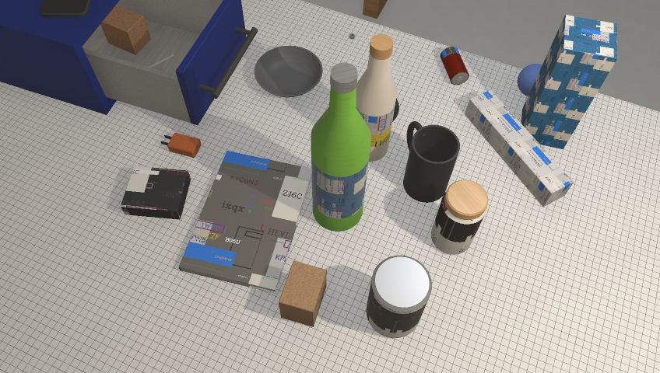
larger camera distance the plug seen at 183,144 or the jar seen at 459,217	the plug
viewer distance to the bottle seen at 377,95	82 centimetres
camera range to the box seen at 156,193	88 centimetres
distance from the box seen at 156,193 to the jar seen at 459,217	44 centimetres
